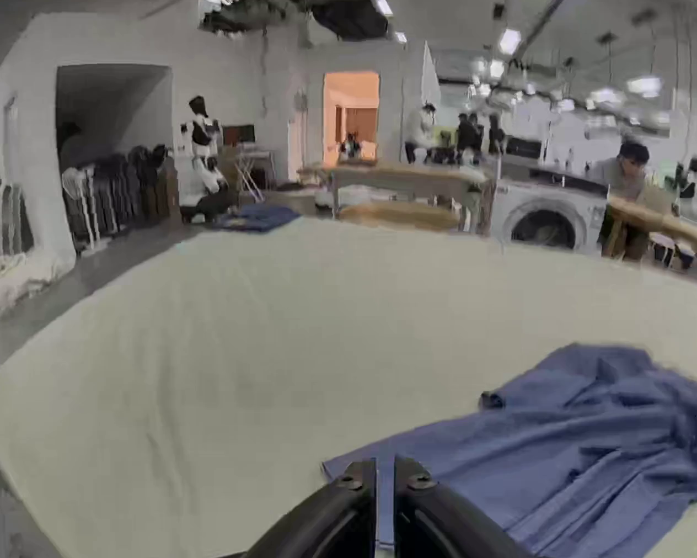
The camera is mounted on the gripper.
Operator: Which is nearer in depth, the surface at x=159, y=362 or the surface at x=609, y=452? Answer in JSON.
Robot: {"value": "surface at x=609, y=452"}
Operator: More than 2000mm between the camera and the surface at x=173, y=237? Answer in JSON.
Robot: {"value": true}
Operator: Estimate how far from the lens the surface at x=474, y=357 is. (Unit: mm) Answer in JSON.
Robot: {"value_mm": 411}
